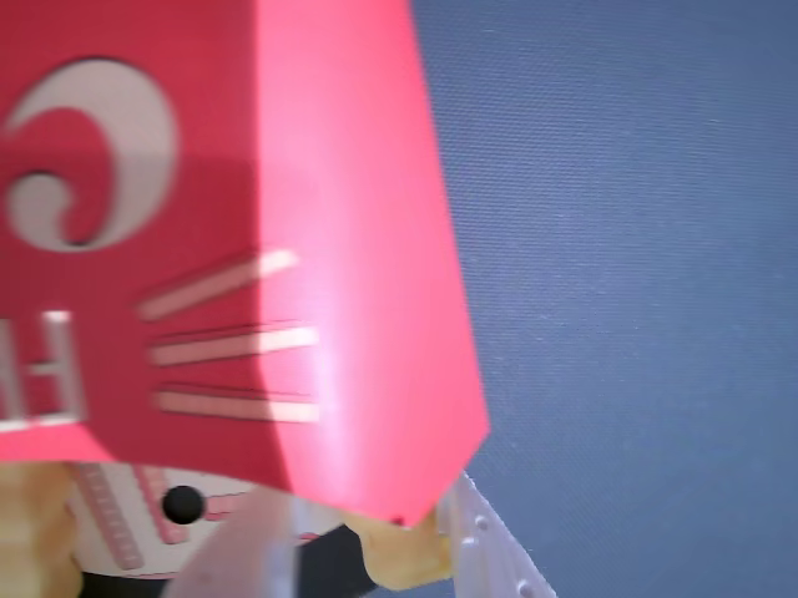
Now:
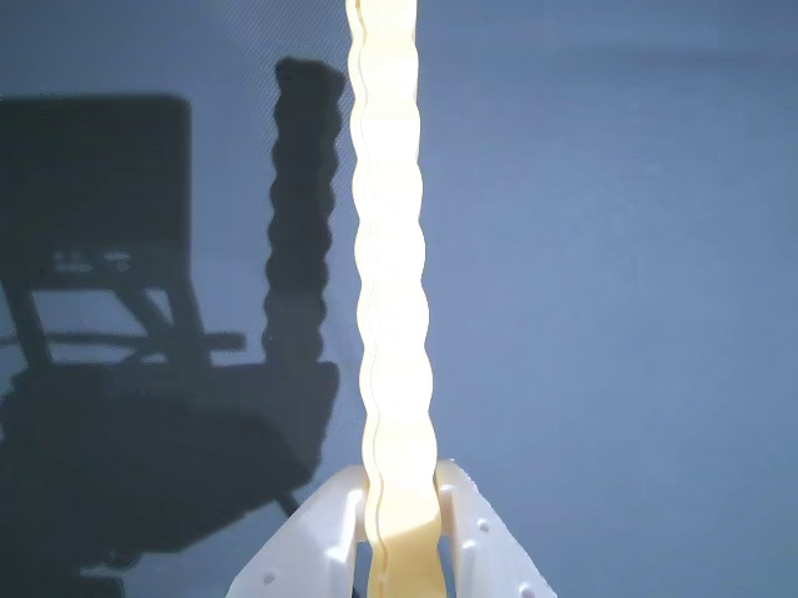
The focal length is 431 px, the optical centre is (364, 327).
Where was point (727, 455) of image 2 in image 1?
out of view
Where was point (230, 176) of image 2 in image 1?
out of view
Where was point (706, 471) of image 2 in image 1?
out of view
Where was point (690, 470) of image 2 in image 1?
out of view
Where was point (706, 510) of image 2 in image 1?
out of view
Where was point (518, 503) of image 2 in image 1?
out of view
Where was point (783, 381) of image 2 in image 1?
out of view
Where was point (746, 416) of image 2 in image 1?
out of view
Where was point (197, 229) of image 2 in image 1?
out of view
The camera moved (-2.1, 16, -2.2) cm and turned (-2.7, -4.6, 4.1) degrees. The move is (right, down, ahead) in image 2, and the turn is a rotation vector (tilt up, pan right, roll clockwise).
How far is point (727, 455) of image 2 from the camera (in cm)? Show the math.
Match in image 1: out of view, so can't triangulate
Estimated depth ≈ 17.0 cm
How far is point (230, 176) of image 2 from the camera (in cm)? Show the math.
Match in image 1: out of view, so can't triangulate
Estimated depth ≈ 15.6 cm
